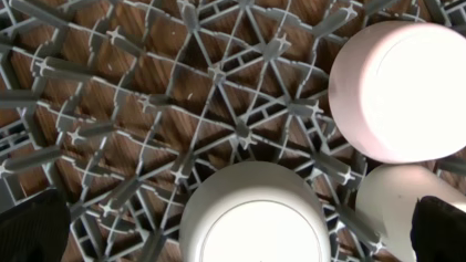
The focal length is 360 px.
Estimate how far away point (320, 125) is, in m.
0.329
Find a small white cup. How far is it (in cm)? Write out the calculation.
Position in the image: (255, 238)
Edge pixels: (182, 221), (324, 221)
Apparent size = 324 - 182 = 142 px
Actual size: about 10.2 cm
Depth = focal length * actual size / apparent size = 360 * 10.2 / 142 = 25.9 cm
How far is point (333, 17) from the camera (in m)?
0.275
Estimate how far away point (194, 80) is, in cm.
33.4
